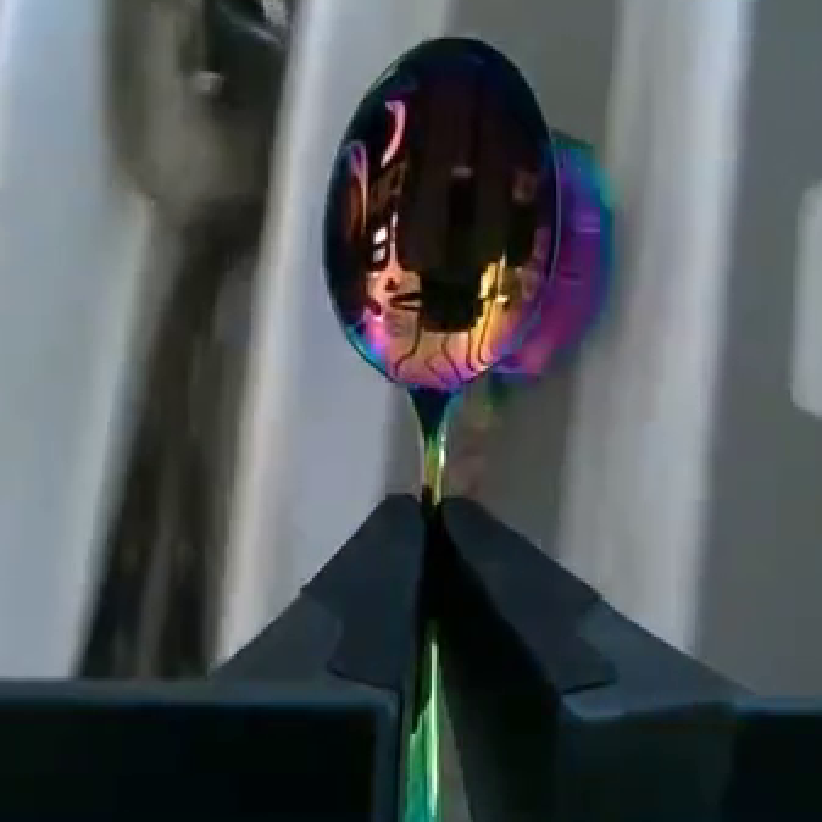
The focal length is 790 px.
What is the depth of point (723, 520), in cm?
13.6
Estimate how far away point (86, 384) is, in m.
0.17
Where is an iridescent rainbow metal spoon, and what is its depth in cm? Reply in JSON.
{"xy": [452, 181], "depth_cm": 9.8}
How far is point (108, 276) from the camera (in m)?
0.17
